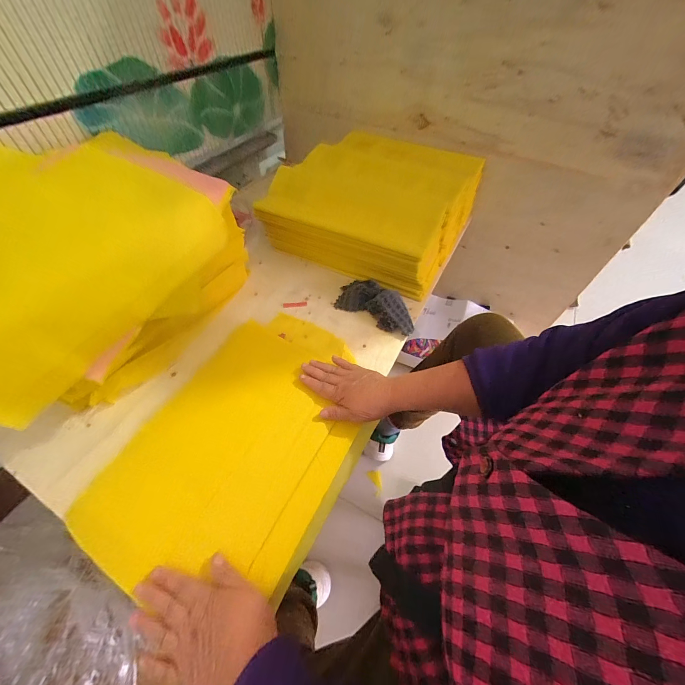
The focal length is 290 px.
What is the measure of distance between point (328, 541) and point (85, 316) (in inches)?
26.04

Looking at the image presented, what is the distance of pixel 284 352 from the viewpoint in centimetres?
51.1

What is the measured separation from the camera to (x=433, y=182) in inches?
27.72

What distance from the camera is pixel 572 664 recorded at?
0.14 m

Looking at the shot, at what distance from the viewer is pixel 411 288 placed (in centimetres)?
59.8

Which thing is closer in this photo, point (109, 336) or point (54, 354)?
point (54, 354)

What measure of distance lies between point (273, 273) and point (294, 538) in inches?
19.67

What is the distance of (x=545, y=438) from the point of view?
8.53 inches

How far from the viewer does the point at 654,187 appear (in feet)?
2.19

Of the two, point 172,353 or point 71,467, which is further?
point 172,353

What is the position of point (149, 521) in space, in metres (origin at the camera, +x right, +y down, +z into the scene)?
(-0.234, 0.216, 0.354)

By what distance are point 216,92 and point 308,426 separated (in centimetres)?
80.5

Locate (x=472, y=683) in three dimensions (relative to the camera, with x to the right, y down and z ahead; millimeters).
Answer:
(73, 191, 165)

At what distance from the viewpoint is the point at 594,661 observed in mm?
131

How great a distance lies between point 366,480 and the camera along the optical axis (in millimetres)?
775

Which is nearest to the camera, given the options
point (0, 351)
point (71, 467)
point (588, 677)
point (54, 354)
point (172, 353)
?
point (588, 677)

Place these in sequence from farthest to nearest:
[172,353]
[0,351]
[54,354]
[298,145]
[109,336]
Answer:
[298,145], [172,353], [109,336], [54,354], [0,351]

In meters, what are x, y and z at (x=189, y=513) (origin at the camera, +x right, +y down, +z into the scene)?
(-0.188, 0.211, 0.362)

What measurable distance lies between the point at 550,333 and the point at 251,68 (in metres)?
0.95

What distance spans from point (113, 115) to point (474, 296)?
1023mm

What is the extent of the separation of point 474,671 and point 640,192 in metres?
0.97

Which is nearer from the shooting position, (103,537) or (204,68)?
(103,537)

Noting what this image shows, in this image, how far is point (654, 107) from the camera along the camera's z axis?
0.57 meters
